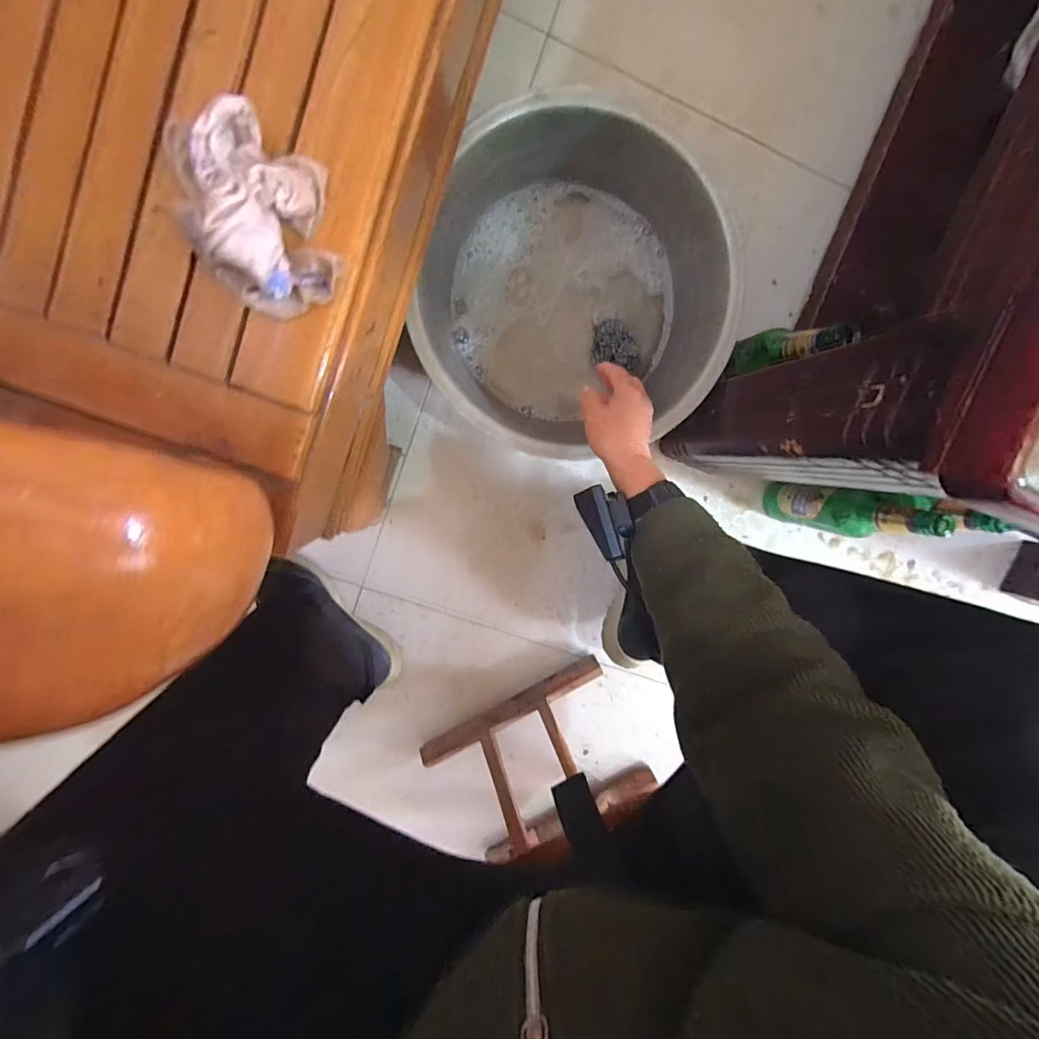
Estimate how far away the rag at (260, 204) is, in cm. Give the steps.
Edge pixels: (233, 94), (278, 318)
True size ≈ 14.3 cm
Size in pixels = sqrt((278 - 233)^2 + (318 - 94)^2) = 228 px
Focal length ≈ 470 px
Distance = focal length * true size / size in pixels = 470 * 14.3 / 228 = 29.5 cm
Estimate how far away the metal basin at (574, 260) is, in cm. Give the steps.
Edge pixels: (572, 95), (572, 461)
True size ≈ 49.1 cm
Size in pixels = 461 - 95 = 366 px
Distance = focal length * true size / size in pixels = 470 * 49.1 / 366 = 63.1 cm
